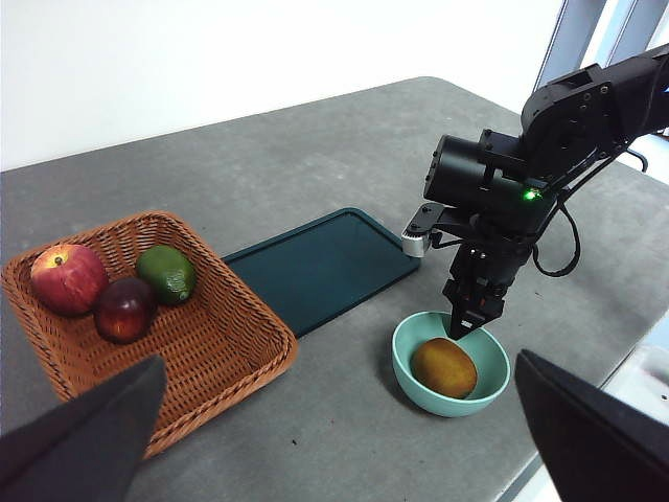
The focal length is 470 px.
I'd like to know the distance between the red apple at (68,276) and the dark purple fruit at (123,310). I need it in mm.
69mm
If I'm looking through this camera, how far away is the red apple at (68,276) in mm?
486mm
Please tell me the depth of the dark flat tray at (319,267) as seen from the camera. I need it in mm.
642mm
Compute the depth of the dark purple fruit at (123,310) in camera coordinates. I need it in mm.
476mm
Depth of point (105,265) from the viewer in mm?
570mm
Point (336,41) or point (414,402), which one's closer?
Point (414,402)
